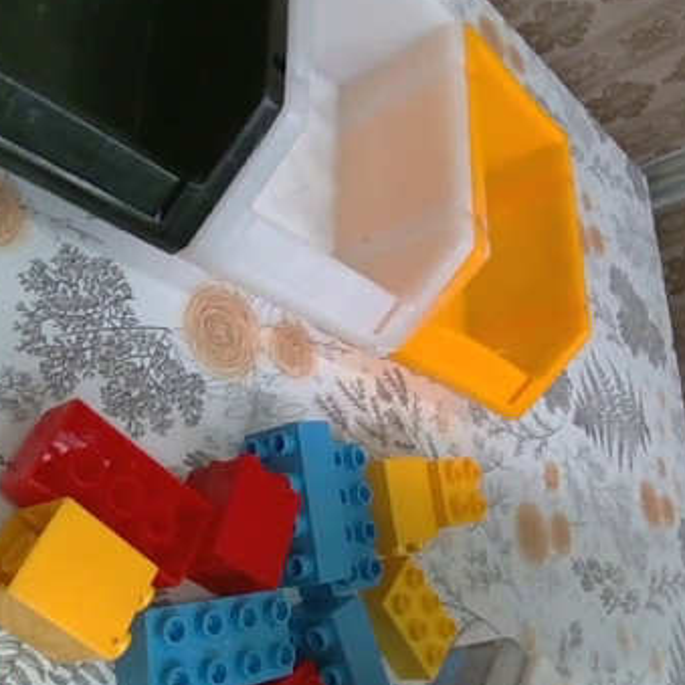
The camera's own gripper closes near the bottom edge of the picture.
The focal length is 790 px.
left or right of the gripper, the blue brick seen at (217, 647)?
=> Left
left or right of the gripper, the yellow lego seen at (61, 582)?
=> Left
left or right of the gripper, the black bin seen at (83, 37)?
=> Left
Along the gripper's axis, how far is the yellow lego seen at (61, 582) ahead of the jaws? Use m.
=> 0.104 m
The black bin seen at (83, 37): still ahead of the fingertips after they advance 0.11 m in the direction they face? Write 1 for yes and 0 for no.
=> 1
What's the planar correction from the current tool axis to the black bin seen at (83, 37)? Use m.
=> Left: 0.108 m, then up: 0.058 m
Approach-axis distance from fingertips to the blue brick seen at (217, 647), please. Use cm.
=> 13.3 cm
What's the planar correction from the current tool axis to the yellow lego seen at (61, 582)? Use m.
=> Left: 0.083 m, then down: 0.077 m
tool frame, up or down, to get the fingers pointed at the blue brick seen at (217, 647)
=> Down
